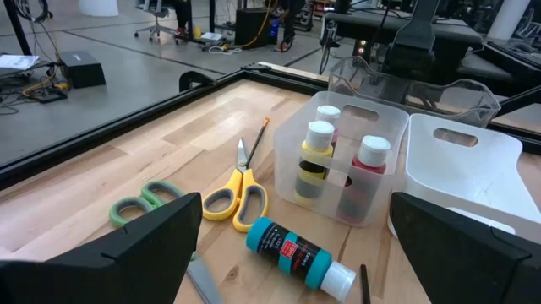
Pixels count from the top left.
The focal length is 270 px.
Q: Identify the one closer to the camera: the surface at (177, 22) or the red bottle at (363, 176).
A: red bottle at (363, 176)
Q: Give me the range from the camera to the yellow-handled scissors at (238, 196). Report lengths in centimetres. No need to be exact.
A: 33
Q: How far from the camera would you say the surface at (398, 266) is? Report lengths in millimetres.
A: 276
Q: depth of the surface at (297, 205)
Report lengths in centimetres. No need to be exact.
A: 34
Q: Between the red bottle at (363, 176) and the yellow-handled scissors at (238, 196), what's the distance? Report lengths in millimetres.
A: 147
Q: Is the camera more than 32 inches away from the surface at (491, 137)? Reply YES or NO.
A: NO.
